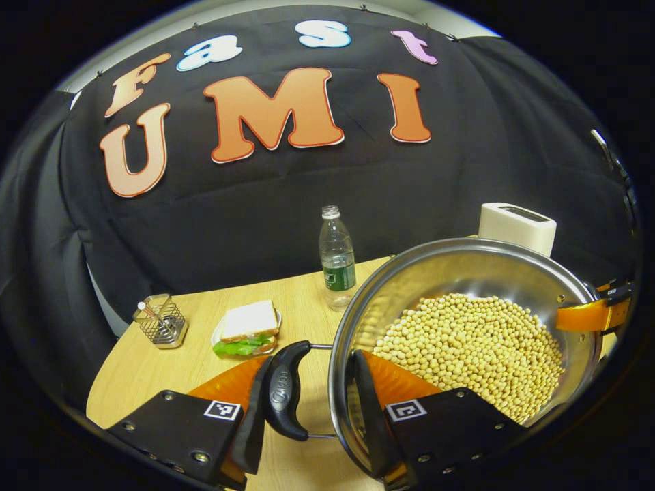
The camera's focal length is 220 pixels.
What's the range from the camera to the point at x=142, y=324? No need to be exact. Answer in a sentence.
The camera is separated from the point at x=142, y=324 by 0.29 meters.
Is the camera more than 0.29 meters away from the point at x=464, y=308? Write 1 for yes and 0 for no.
0
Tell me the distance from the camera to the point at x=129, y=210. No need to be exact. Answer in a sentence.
From where the picture was taken, the point at x=129, y=210 is about 0.51 meters away.
